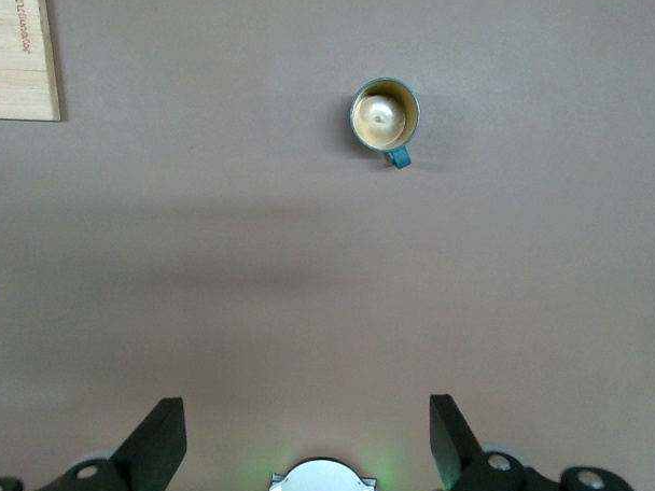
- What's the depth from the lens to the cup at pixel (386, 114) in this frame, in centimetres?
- 57 cm
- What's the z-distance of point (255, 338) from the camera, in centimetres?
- 67 cm
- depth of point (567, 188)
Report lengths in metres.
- 0.58 m
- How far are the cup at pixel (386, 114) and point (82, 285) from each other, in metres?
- 0.54 m
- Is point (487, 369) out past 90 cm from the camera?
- Nope
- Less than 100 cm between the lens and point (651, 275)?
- Yep
